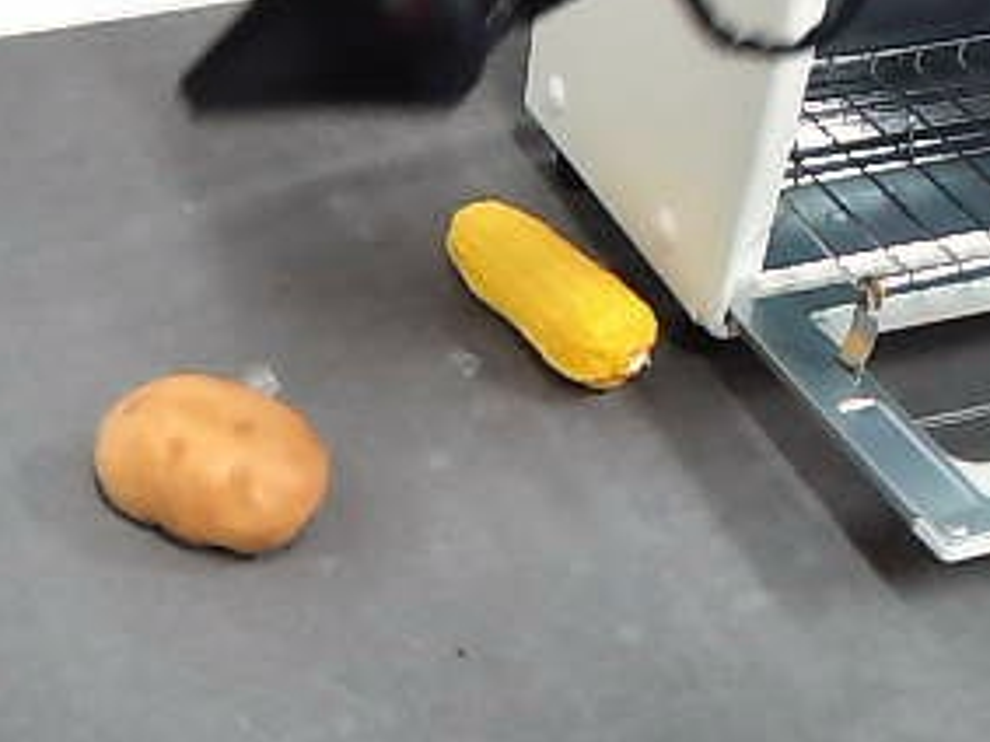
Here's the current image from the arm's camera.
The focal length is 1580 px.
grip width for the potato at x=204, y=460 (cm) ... 6.1
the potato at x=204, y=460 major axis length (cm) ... 8.9
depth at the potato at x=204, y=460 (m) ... 0.566
